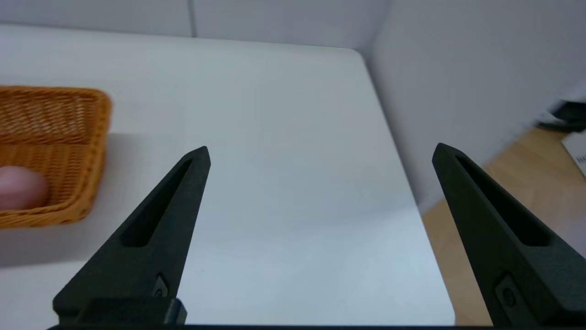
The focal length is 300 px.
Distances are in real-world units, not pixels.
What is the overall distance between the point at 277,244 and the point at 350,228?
11.2cm

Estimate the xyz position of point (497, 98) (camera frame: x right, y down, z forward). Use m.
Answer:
(0.251, -0.084, 0.361)

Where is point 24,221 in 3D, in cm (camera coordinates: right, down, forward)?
(-27.6, 5.6, 30.1)

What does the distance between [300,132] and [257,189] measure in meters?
0.142

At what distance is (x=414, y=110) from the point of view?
0.519 meters

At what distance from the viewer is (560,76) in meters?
0.297

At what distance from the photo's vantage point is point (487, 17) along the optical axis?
379 millimetres

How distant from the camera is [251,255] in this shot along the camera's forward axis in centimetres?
39.1

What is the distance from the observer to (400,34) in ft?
1.858

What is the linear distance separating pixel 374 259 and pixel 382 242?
3.1 centimetres

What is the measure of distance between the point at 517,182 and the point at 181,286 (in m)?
1.632

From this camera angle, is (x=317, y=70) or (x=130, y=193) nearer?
(x=130, y=193)

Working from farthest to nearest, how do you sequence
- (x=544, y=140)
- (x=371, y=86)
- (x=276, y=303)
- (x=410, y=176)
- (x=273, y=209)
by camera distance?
(x=544, y=140) → (x=371, y=86) → (x=410, y=176) → (x=273, y=209) → (x=276, y=303)

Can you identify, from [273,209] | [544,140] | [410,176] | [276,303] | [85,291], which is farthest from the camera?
[544,140]

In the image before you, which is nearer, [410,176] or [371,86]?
[410,176]

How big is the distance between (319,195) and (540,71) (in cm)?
30.6

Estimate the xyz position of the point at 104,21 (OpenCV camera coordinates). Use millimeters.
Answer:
(-374, -287, 580)

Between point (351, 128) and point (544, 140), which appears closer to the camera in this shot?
point (351, 128)

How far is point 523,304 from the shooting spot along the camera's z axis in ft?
0.241

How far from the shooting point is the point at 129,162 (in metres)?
0.440

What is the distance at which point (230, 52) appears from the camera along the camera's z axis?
2.080 ft

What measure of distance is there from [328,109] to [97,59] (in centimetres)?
45.0

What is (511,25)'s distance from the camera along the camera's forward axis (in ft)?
1.138
